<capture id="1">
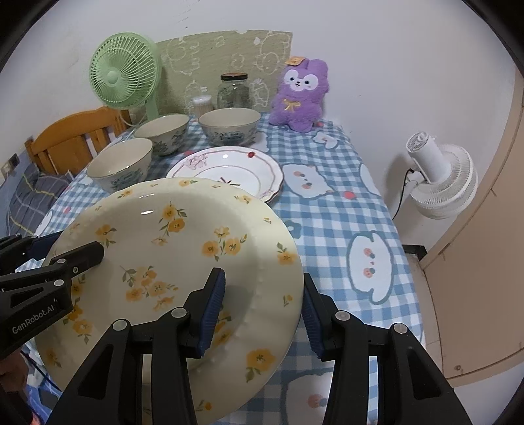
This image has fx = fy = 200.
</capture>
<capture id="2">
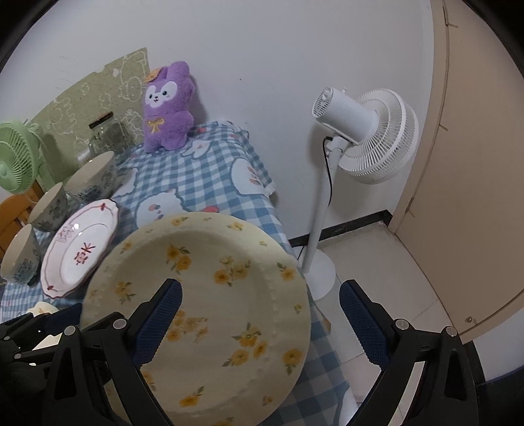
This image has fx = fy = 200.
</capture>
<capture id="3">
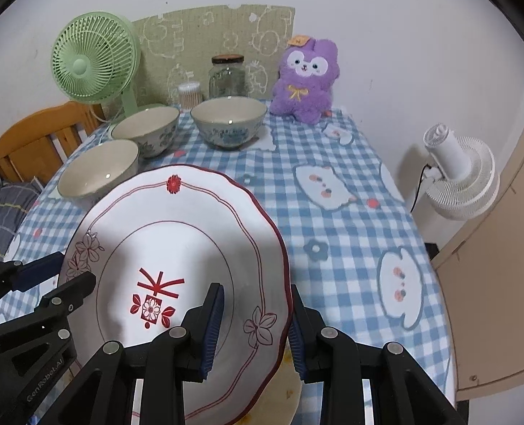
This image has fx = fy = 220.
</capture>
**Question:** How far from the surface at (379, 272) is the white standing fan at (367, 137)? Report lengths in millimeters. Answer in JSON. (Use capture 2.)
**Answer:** {"value_mm": 784}

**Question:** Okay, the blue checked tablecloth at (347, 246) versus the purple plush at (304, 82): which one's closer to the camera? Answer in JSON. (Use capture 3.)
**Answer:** {"value": "blue checked tablecloth"}

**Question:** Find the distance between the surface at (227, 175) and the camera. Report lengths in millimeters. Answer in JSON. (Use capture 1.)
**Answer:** {"value_mm": 326}

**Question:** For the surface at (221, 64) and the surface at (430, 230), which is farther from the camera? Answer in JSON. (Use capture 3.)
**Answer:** {"value": "surface at (430, 230)"}

